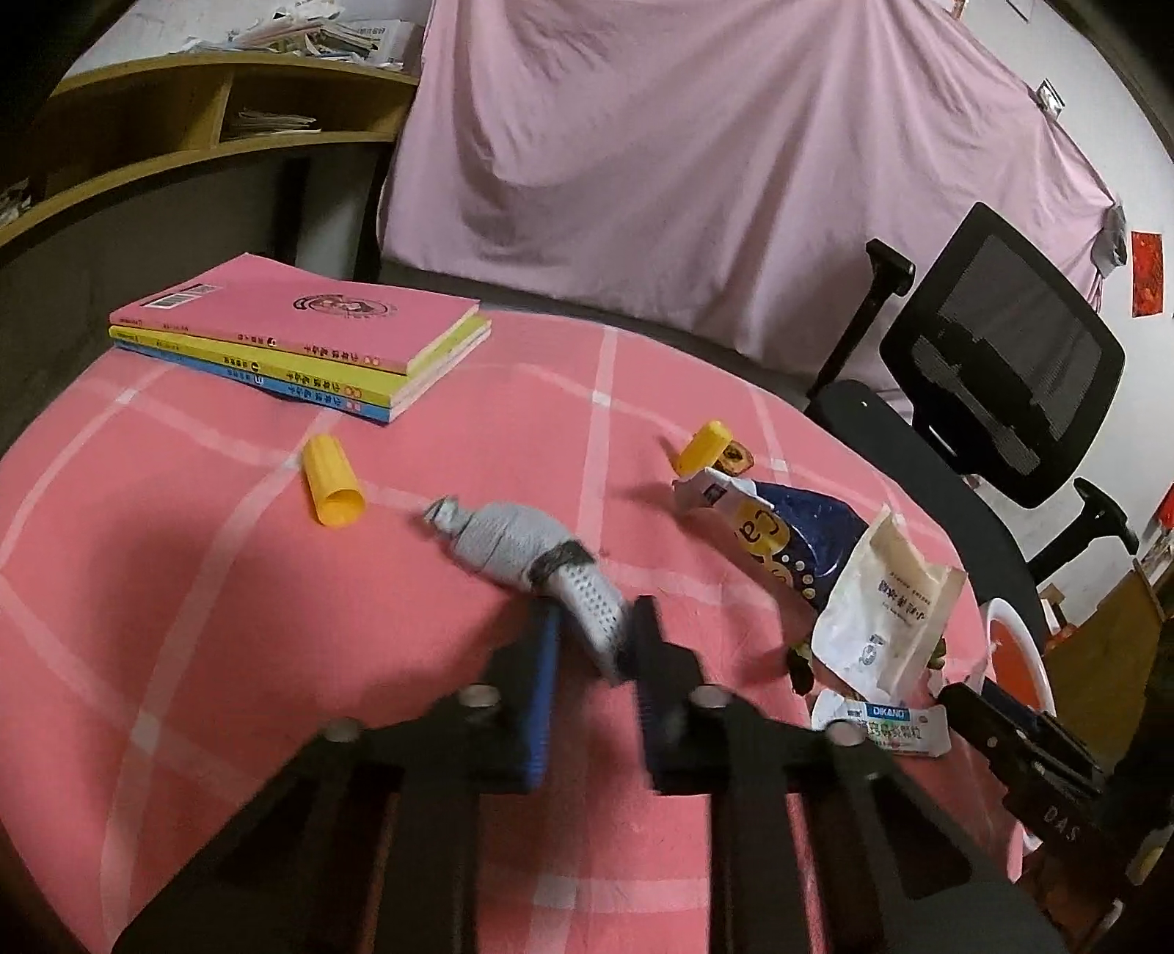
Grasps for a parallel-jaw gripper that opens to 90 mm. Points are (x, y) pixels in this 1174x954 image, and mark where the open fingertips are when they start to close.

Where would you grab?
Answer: [[275, 495], [379, 467]]

